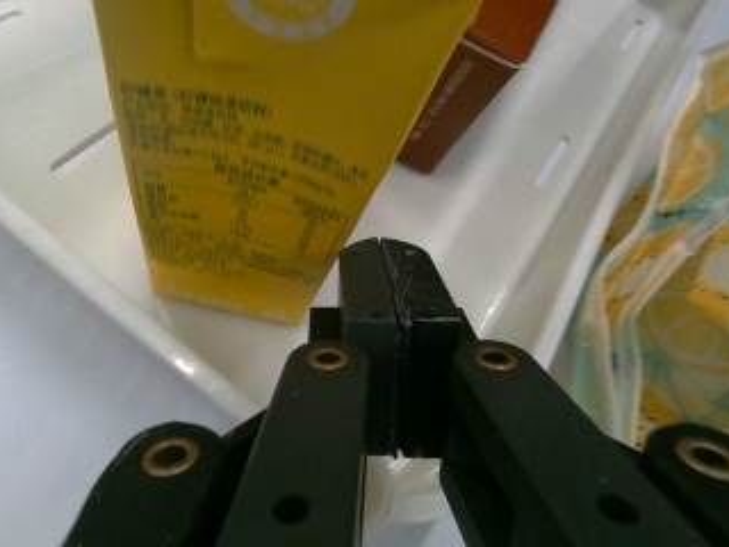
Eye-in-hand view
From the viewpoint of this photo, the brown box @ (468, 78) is 14 cm away.
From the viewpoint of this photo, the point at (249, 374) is 13 cm away.
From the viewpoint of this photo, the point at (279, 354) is 14 cm away.
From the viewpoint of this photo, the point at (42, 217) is 13 cm away.
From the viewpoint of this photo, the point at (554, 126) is 21 cm away.
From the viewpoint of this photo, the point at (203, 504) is 5 cm away.
